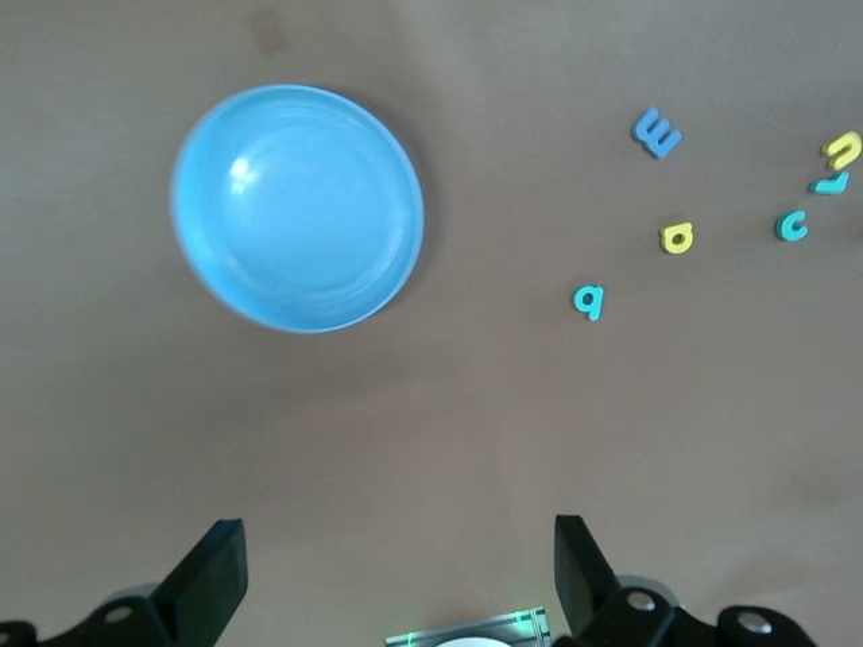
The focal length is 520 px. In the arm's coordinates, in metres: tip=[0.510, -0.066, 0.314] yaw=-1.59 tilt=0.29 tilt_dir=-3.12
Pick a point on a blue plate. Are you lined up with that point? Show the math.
Blue plate: at (298, 198)
Where the gripper would land: (418, 267)
Error right in the picture ≈ -0.098 m
Error up in the picture ≈ 0.062 m
Picture right, in the arm's axes = (cos(yaw), sin(yaw)) = (cos(-1.59), sin(-1.59)) = (-0.019, -1.000)
Picture up, in the arm's axes = (-sin(yaw), cos(yaw)) = (1.000, -0.019)
Move = error right × picture right + error up × picture up = -0.098 × (-0.019, -1.000) + 0.062 × (1.000, -0.019) = (0.064, 0.097) m
Target = tip + move = (0.510, -0.066) + (0.064, 0.097) = (0.574, 0.031) m
Distance to move = √(0.064² + 0.097²) = 0.116 m
Lined up (within 0.02 m)? 0.116 ≥ 0.02, so no
